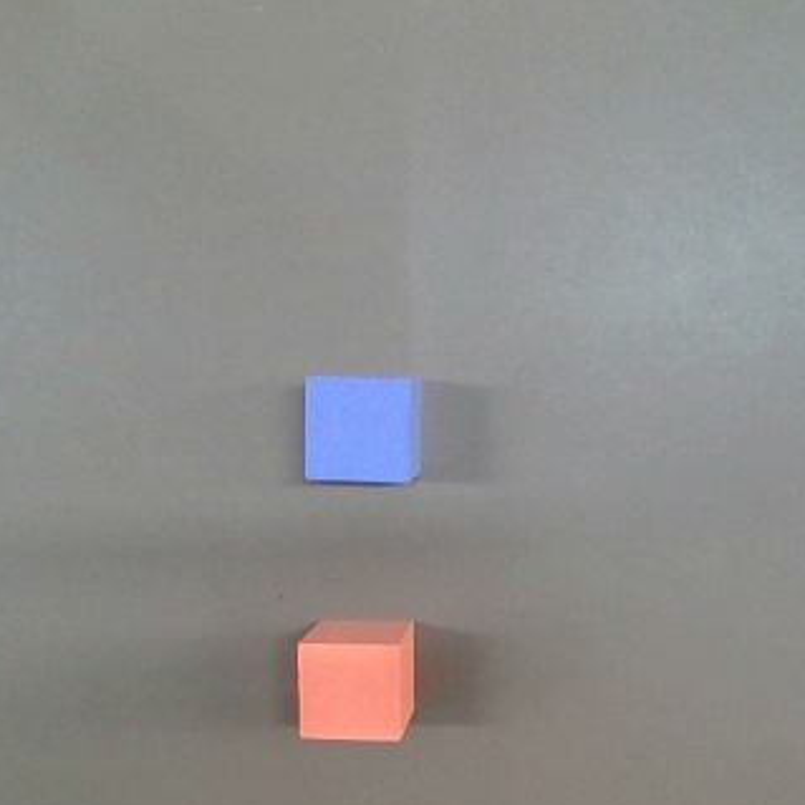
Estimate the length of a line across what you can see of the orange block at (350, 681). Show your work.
Actual span ≈ 7.1 cm
Edge pixels: (296, 681), (415, 681)
Apparent span = 415 - 296 = 119 px
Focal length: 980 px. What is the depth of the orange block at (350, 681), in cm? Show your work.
Distance = focal length × actual span / apparent span = 980 × 7.1 / 119 = 58.5 cm
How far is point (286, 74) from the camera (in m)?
0.590
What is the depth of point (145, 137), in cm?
60.0
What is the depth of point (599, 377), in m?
0.610
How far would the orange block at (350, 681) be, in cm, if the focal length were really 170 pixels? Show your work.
Distance = focal length × actual span / apparent span = 170 × 7.1 / 119 = 10.1 cm
